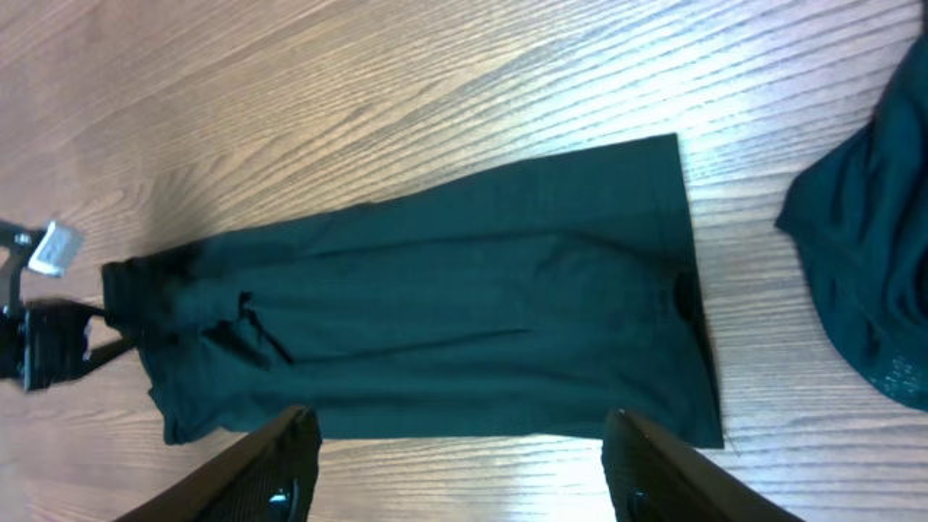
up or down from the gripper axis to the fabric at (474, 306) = Down.
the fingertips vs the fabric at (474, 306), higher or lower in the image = Lower.
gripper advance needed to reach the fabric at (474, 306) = 27 cm.
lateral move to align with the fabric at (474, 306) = Right 1 cm.
